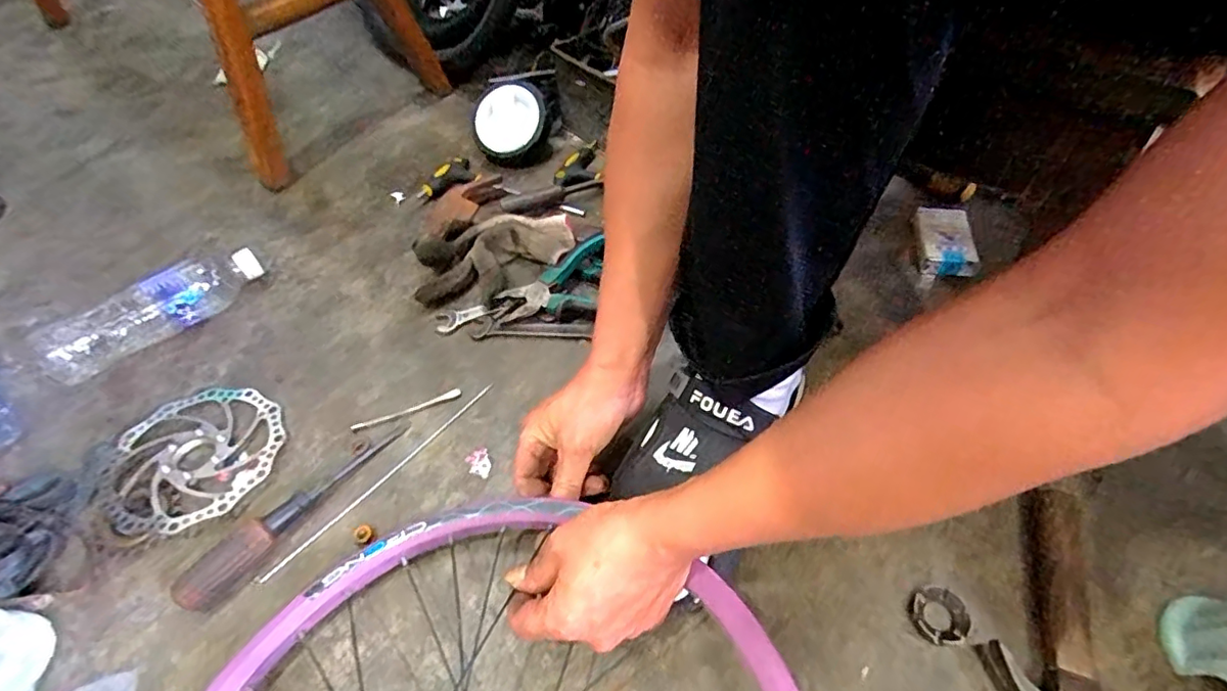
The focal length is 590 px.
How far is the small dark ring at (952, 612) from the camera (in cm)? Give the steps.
Edge pixels: (907, 616), (970, 616)
True size ≈ 4.8 cm
Size in pixels = 970 − 907 = 63 px
Depth = focal length × true size ÷ size in pixels = 590 × 4.8 ÷ 63 = 45.0 cm
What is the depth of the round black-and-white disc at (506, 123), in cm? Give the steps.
Edge pixels: (511, 80), (511, 167)
True size ≈ 11.6 cm
Size in pixels = 167 − 80 = 87 px
Depth = focal length × true size ÷ size in pixels = 590 × 11.6 ÷ 87 = 78.7 cm
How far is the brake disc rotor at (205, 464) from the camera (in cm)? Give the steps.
Edge pixels: (101, 499), (286, 426)
True size ≈ 18.4 cm
Size in pixels = √((286 − 101)² + (499 − 426)²) = 199 px
Depth = focal length × true size ÷ size in pixels = 590 × 18.4 ÷ 199 = 54.6 cm
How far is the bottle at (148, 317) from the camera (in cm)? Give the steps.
Edge pixels: (39, 366), (258, 260)
True size ≈ 26.3 cm
Size in pixels = √((258 − 39)² + (366 − 260)²) = 243 px
Depth = focal length × true size ÷ size in pixels = 590 × 26.3 ÷ 243 = 63.9 cm
